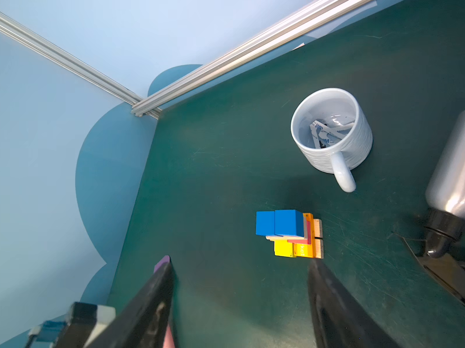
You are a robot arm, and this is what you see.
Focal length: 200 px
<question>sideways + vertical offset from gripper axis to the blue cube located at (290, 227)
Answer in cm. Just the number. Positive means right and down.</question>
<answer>+7, +10</answer>
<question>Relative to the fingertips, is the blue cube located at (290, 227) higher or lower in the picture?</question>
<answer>higher</answer>
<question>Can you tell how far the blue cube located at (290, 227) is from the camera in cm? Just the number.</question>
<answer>25</answer>
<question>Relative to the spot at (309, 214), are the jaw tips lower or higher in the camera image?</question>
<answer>lower</answer>
